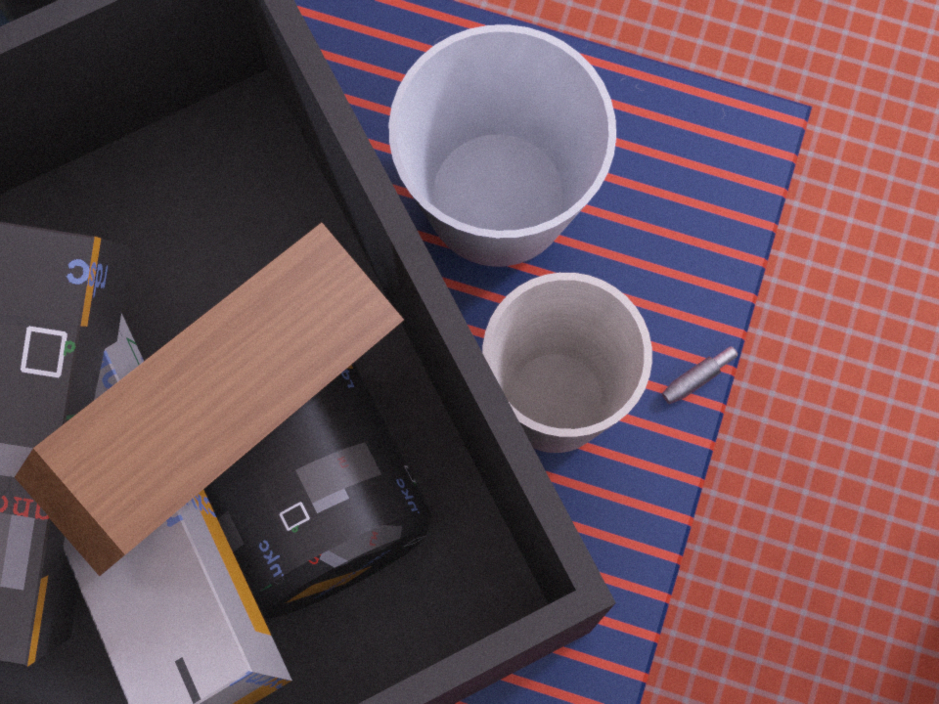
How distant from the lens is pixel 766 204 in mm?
763

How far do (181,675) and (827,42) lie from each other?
1.102 meters

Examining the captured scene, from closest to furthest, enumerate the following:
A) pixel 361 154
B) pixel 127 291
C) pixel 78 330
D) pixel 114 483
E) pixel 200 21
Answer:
pixel 114 483 → pixel 78 330 → pixel 361 154 → pixel 200 21 → pixel 127 291

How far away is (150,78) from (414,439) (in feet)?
0.625

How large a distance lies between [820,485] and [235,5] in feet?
2.856

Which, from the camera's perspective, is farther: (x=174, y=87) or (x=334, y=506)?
(x=174, y=87)

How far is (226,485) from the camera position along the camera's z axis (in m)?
0.652

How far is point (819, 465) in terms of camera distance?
144.3cm

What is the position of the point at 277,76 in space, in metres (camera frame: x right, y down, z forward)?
(-0.084, -0.121, 0.748)

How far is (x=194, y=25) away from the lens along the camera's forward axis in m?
0.703

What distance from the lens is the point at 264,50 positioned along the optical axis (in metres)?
0.747

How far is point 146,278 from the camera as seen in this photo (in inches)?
29.51

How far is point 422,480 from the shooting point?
72.8cm

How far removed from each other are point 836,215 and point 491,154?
798 mm

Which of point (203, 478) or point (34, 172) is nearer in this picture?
point (203, 478)

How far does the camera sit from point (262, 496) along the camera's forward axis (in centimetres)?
64.5

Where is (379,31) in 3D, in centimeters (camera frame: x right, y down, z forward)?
(-4.1, -14.7, 78.3)
